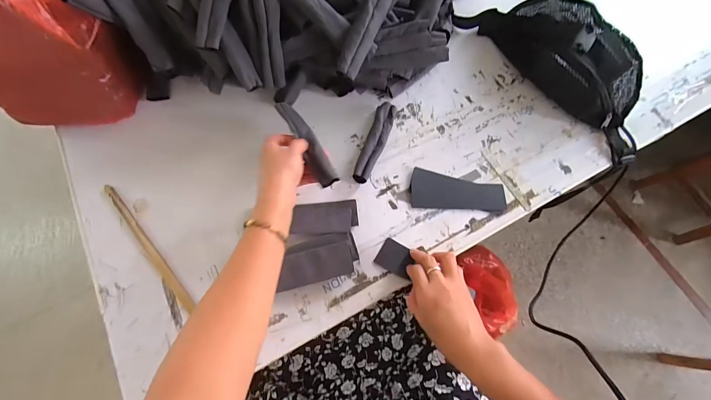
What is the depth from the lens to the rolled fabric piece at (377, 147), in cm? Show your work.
Edge pixels: (390, 103), (359, 183)
Actual size across the view ≈ 14.3 cm
Size in pixels = √((390 - 359)² + (183 - 103)²) = 86 px
Focal length ≈ 310 px
Depth = focal length × actual size / size in pixels = 310 × 14.3 / 86 = 51.5 cm
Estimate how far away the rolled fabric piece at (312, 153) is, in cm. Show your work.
Edge pixels: (282, 102), (331, 185)
Actual size across the view ≈ 14.2 cm
Size in pixels = √((331 - 282)² + (185 - 102)²) = 96 px
Depth = focal length × actual size / size in pixels = 310 × 14.2 / 96 = 45.9 cm
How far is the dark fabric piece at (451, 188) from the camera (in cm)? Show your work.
Edge pixels: (409, 187), (504, 194)
Actual size across the view ≈ 15.4 cm
Size in pixels = √((504 - 409)² + (194 - 187)²) = 95 px
Depth = focal length × actual size / size in pixels = 310 × 15.4 / 95 = 50.3 cm
